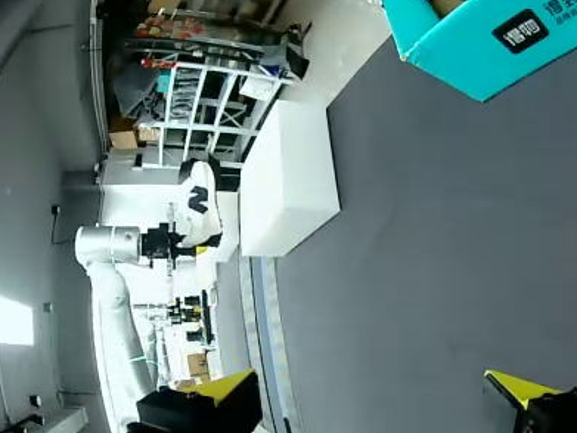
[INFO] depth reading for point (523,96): 0.3 metres
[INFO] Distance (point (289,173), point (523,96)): 0.5 metres
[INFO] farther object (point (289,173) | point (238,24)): point (238,24)
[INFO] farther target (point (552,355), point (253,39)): point (253,39)
